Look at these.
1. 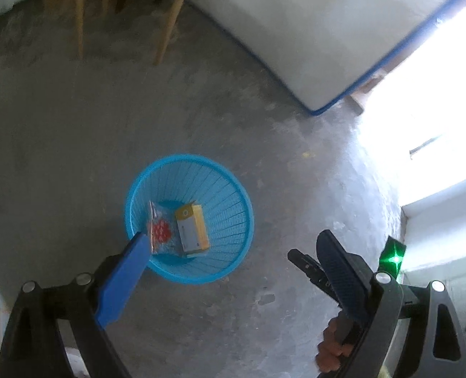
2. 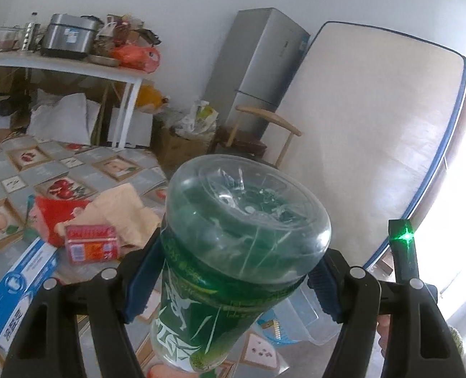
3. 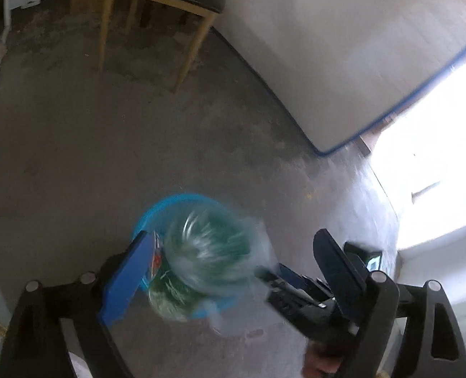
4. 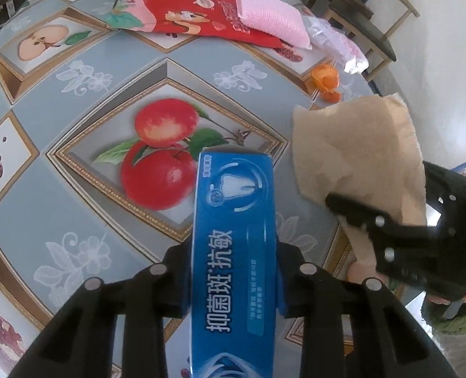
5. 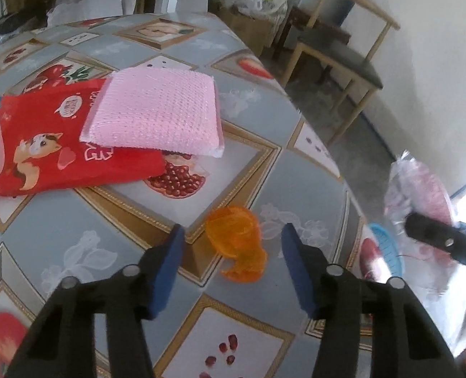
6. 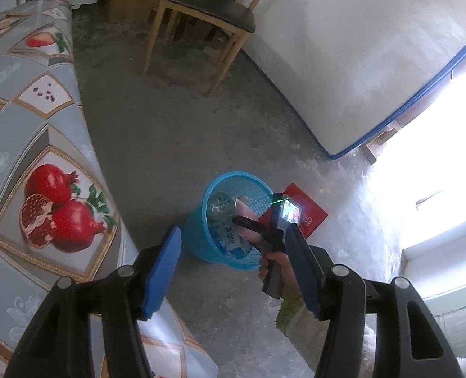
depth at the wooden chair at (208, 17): 63.4 cm
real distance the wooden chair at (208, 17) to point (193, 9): 6.5 cm
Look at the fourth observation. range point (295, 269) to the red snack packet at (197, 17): 26.9 cm
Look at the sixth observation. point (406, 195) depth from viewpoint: 174.4 cm
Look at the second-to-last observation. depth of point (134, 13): 87.2 cm
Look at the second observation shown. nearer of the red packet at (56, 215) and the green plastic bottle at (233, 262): the green plastic bottle
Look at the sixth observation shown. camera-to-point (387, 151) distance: 188.4 cm
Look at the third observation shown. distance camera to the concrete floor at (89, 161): 56.5 cm
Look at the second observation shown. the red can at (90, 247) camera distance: 27.9 cm
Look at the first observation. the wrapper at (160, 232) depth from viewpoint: 53.3 cm
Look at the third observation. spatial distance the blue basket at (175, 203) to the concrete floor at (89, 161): 35.6 cm
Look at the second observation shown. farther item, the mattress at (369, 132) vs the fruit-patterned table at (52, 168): the mattress
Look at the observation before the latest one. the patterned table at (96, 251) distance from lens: 11.5 cm
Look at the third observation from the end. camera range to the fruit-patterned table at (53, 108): 12.0 cm
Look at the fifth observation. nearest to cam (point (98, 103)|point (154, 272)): point (154, 272)
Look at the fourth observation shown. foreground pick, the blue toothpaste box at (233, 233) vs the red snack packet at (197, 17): the blue toothpaste box
